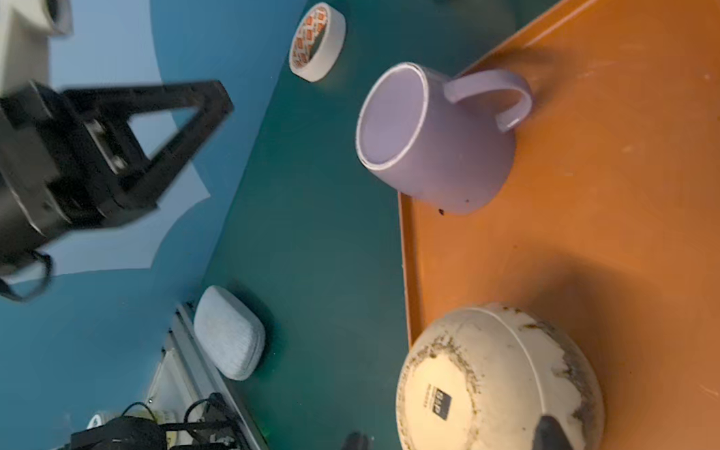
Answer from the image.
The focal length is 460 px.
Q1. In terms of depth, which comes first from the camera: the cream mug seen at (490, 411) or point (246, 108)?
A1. cream mug seen at (490, 411)

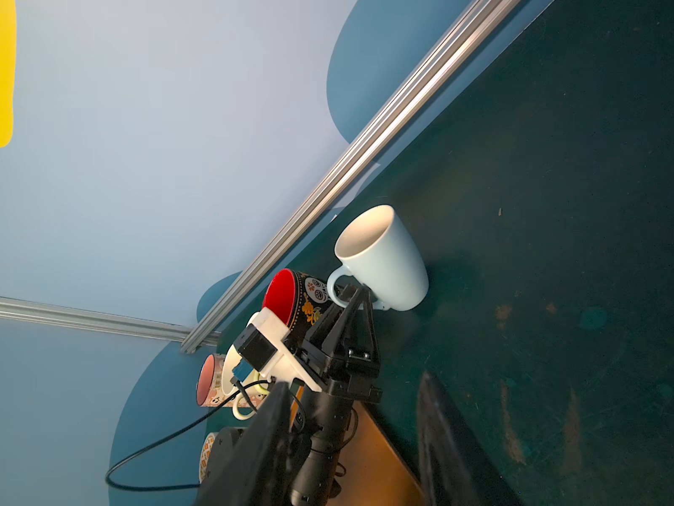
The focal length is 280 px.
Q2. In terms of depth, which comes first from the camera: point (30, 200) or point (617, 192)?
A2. point (617, 192)

